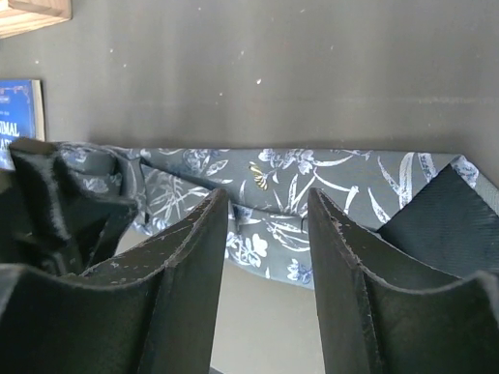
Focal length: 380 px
Side offset from my fingertips to the blue book (millimetres)? Use a full sentence.
Answer:
The side-to-side move that centers the gripper on the blue book is 270 millimetres left.
Estimate how much forward motion is left before the fingertips draw even with the blue book. In millimetres, please. Use a full sentence.
Answer:
Moving straight along its axis, the tool tip reaches the level of the blue book after 203 millimetres.
